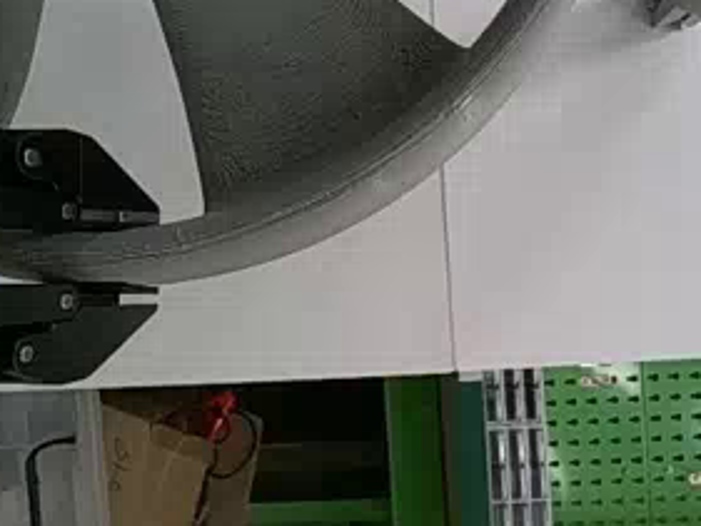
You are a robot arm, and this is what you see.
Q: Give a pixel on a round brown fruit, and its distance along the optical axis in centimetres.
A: no round brown fruit visible
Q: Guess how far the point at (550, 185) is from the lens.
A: 43.9 centimeters
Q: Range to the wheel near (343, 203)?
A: 12.8 centimeters
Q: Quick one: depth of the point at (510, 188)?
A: 44.2 centimeters
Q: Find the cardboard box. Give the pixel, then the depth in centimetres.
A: (153, 477), 80.7 centimeters
